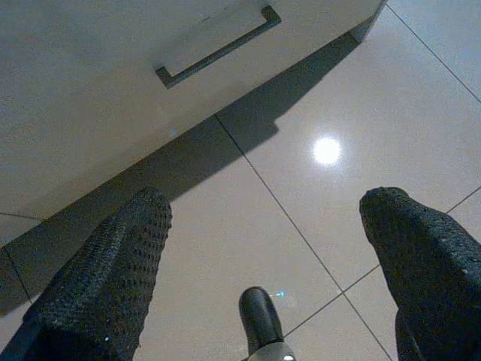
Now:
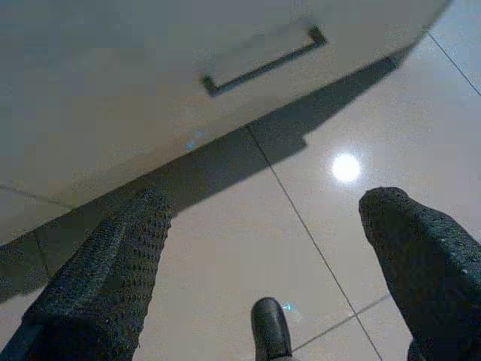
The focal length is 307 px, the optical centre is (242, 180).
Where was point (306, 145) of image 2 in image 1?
[277, 130]
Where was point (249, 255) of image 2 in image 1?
[231, 246]
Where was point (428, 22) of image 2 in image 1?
out of view
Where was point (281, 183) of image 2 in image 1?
[256, 171]
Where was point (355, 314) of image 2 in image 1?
[342, 292]
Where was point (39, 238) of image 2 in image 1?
[13, 254]
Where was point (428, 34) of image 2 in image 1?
[386, 5]
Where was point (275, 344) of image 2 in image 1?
[265, 331]
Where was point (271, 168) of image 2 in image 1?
[245, 156]
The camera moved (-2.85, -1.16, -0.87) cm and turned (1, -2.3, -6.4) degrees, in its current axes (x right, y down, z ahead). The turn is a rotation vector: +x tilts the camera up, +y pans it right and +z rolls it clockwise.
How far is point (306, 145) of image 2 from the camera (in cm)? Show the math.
Match in image 1: (277, 130)
Lens distortion: small
With the camera's turn undone = (277, 130) rotated by (-1, 2.3, 6.4) degrees = (295, 140)
Disparity in x = 295 - 306 = -11 px
Pixels from centre = 295 - 242 = 53 px
Depth = (focal length × move right - pixels from centre × move ahead) / disparity = (307 × (-2.85) - 53 × (-0.87)) / (-11) = (-874.95 - (-46.11)) / (-11) = -828.84 / (-11) = 75.3 cm
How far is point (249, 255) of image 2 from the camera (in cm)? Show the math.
Match in image 1: (231, 246)
Lens distortion: small
With the camera's turn undone = (231, 246) rotated by (-1, 2.3, 6.4) degrees = (236, 251)
Disparity in x = 236 - 249 = -13 px
Pixels from centre = 236 - 242 = -6 px
Depth = (focal length × move right - pixels from centre × move ahead) / disparity = (307 × (-2.85) - (-6) × (-0.87)) / (-13) = (-874.95 - 5.22) / (-13) = -880.17 / (-13) = 67.7 cm
